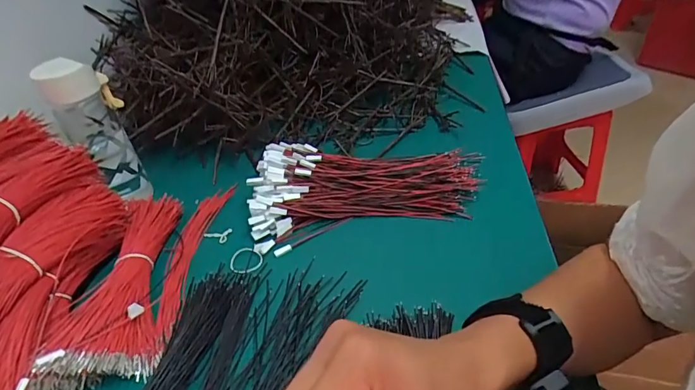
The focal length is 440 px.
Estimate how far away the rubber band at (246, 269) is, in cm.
47.8
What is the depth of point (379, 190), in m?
0.503
